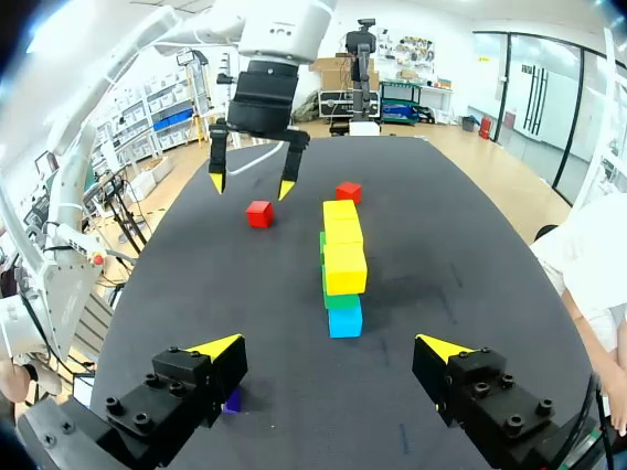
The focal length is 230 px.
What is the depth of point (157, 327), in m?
0.219
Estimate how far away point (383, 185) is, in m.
0.417
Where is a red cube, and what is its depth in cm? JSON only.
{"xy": [347, 192], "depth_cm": 35.6}
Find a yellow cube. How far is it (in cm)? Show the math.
Position in the image: (344, 259)
Endpoints: (344, 244), (347, 293)
Size in the image = sqrt((347 - 344)**2 + (293 - 244)**2) = 49 px
Actual size ~ 3.9 cm
Depth = focal length * actual size / size in the image = 230 * 3.9 / 49 = 18.3 cm
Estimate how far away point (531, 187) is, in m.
2.045
